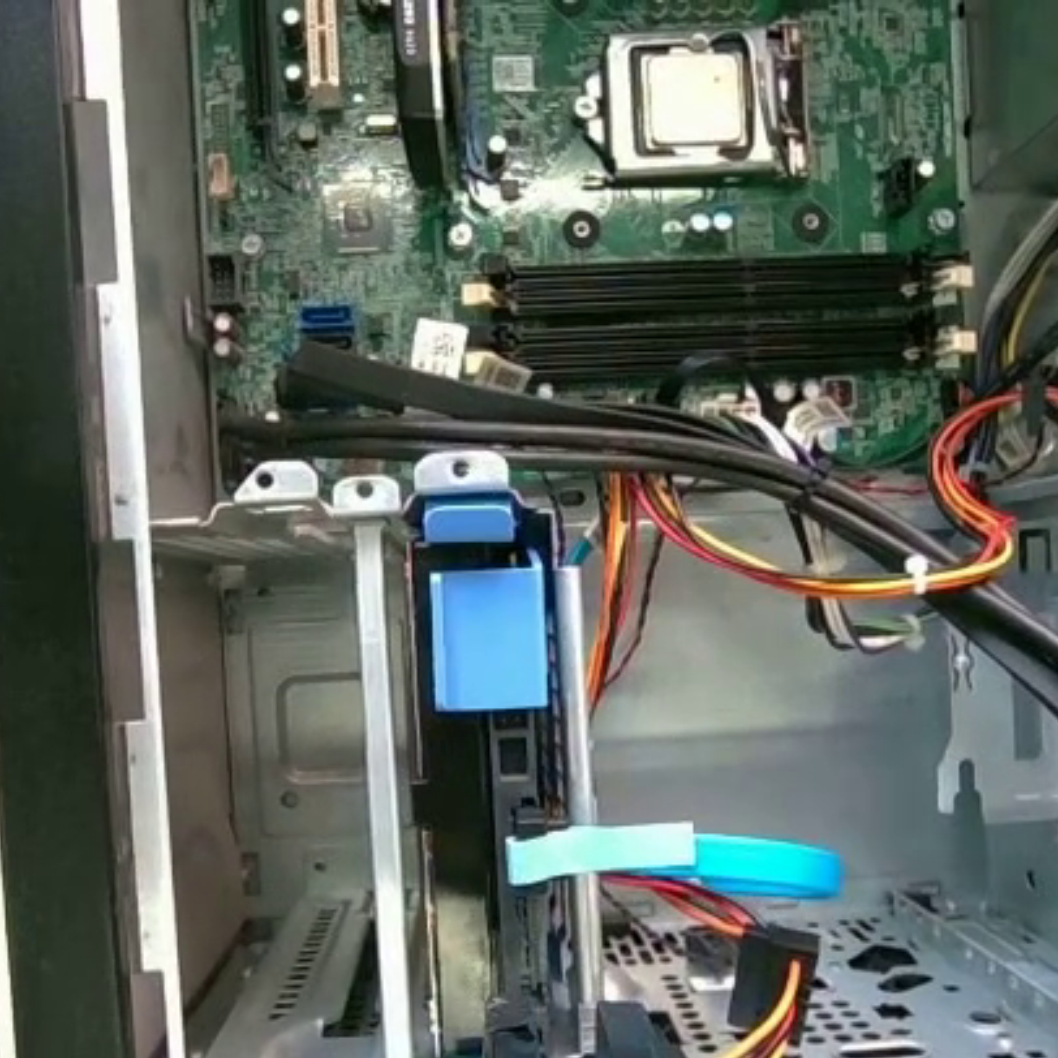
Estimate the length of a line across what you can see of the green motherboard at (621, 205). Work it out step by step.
Real size ≈ 24.5 cm
Endpoints: (204, 205), (957, 205)
Size in the image = 957 - 204 = 753 px
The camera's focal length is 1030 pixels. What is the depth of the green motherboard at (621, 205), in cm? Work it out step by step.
Depth = focal length · real size / size in the image = 1030 · 24.5 / 753 = 33.5 cm
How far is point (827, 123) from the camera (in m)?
0.334
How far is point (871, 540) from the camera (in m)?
0.270
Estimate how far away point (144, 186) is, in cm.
27.0
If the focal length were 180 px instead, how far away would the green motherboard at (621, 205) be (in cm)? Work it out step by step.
Depth = focal length · real size / size in the image = 180 · 24.5 / 753 = 5.9 cm
